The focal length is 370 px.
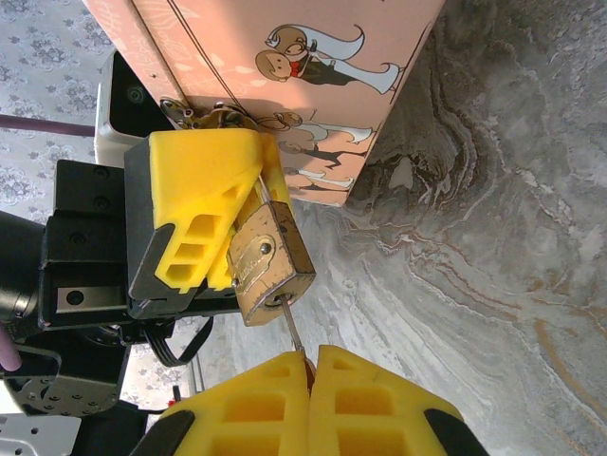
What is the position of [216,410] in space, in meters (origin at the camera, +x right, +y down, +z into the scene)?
(-0.015, 0.032, 0.064)

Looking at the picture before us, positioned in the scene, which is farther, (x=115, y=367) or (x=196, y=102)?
(x=115, y=367)

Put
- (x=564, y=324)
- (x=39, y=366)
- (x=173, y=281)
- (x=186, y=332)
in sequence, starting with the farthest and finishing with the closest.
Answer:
(x=186, y=332) > (x=39, y=366) > (x=173, y=281) > (x=564, y=324)

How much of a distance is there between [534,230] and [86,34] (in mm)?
761

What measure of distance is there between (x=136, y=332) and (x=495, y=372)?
182mm

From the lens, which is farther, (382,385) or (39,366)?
(39,366)

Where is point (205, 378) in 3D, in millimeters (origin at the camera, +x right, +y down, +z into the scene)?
(-147, 221, 544)

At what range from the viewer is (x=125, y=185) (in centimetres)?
14.1

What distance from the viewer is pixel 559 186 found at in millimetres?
116

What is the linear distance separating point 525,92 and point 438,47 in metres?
0.075

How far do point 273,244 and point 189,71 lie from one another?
56 millimetres

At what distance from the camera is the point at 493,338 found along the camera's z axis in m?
0.125

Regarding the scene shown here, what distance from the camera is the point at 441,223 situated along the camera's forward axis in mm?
162

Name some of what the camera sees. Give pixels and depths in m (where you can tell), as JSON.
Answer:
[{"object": "key", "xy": [292, 331]}, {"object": "padlock", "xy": [270, 266], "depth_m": 0.108}]

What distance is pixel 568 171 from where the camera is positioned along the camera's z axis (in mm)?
114

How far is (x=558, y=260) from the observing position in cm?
11.1

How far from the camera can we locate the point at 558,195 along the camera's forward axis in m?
0.116

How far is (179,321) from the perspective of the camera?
71.6cm
